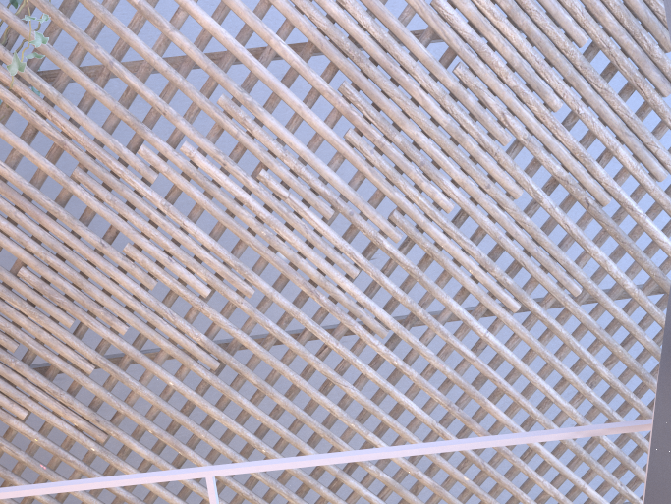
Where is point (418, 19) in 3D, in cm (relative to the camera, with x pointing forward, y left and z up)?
(371, -32, 86)

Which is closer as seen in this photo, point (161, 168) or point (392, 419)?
point (161, 168)

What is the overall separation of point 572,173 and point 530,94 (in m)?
0.25

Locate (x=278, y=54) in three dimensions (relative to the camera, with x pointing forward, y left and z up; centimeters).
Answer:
(247, 16, 50)

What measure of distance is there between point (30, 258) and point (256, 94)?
1554 mm

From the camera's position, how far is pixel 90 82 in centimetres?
238

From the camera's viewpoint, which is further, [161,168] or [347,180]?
[347,180]

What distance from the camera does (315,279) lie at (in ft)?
8.24

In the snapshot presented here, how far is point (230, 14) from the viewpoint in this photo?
3678 millimetres

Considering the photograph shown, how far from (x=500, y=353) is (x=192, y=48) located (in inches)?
48.5

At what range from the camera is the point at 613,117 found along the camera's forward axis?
2.61 meters

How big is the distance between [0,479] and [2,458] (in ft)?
0.38

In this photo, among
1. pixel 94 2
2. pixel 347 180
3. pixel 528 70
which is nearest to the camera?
pixel 94 2

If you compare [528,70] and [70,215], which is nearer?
[70,215]

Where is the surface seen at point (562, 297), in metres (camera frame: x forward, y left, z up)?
(2.63, -0.70, -0.14)

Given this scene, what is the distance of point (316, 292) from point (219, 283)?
289 mm

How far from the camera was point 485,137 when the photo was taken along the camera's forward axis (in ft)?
8.38

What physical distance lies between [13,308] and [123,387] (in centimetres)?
147

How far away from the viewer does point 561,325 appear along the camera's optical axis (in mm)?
2646

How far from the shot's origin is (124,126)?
12.1ft

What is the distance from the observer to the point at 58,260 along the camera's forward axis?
2.40 meters

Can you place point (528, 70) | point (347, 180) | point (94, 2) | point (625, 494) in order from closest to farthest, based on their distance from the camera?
1. point (94, 2)
2. point (528, 70)
3. point (625, 494)
4. point (347, 180)

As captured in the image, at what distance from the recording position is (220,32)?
7.95ft
